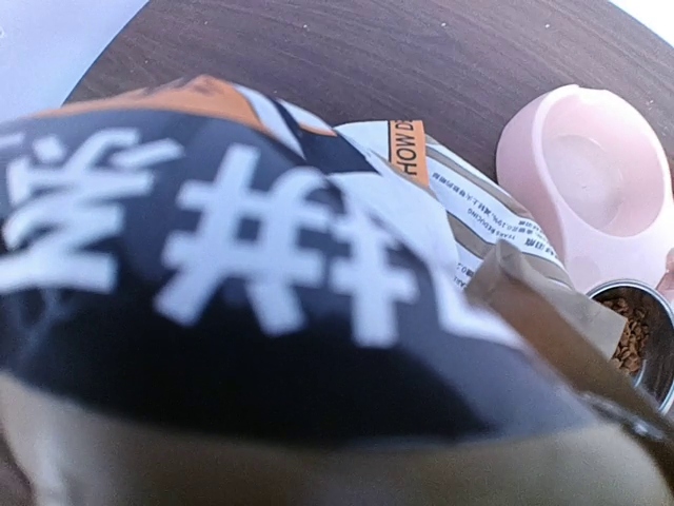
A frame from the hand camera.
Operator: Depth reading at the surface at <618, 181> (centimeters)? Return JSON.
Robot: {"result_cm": 25.0}
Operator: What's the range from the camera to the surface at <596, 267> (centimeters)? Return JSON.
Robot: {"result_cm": 20.2}
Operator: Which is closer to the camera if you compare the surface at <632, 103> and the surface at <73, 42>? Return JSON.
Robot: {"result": "surface at <632, 103>"}
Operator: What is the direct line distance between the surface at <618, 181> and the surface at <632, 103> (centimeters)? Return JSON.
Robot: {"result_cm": 11.2}
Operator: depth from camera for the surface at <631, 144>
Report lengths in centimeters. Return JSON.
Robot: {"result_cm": 22.9}
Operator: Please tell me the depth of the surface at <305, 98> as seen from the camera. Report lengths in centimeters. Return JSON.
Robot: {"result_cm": 30.7}
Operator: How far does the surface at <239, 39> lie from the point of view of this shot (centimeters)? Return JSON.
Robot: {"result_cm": 33.4}
